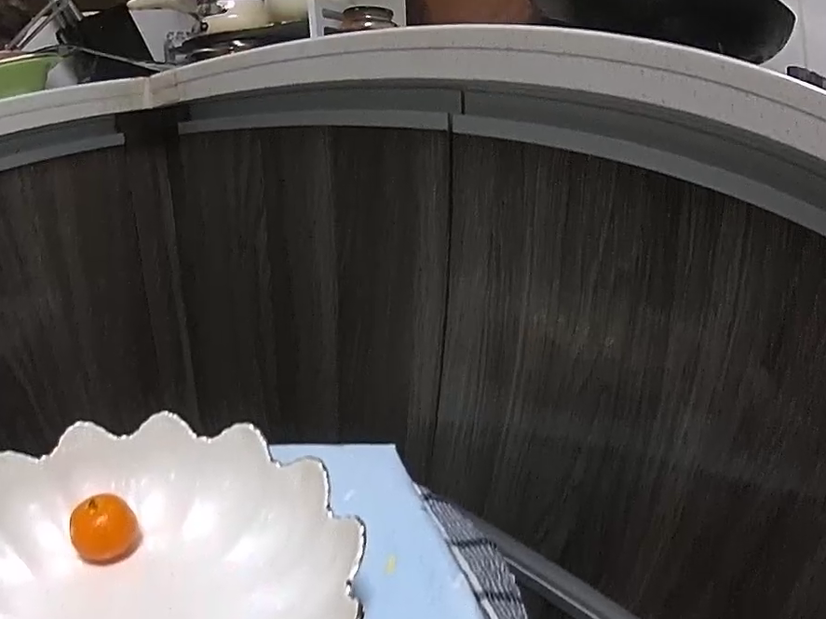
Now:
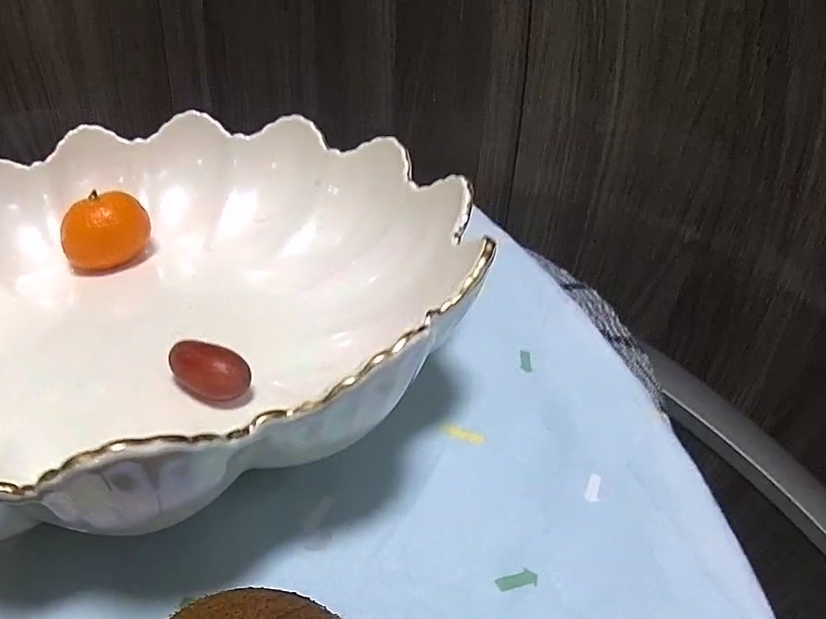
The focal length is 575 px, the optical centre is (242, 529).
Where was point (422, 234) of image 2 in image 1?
[330, 562]
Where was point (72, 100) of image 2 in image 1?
[65, 334]
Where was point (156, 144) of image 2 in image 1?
[139, 444]
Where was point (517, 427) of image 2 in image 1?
out of view
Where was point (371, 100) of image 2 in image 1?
[319, 348]
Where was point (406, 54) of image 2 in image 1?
[346, 311]
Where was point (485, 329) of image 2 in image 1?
[384, 616]
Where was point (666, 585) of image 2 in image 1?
out of view
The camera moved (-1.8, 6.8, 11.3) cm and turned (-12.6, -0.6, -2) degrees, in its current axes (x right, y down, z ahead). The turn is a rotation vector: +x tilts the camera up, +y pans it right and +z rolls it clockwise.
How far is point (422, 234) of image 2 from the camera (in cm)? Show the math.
Same point in image 1: (330, 562)
Lens distortion: too large to triangulate
Depth by eye ~ 19.2 cm
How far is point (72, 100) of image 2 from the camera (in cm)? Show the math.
Same point in image 1: (65, 334)
Lens distortion: too large to triangulate
Depth by eye ~ 43.1 cm
